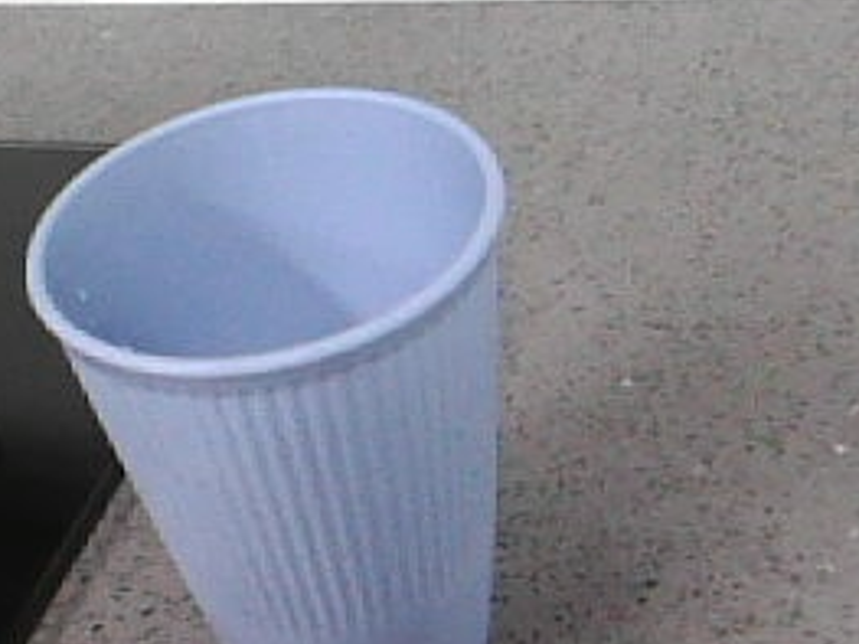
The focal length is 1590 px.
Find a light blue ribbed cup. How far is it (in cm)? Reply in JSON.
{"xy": [262, 279], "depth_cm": 31.5}
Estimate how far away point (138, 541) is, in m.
0.374
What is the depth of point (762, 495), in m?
0.349
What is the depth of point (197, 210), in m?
0.304
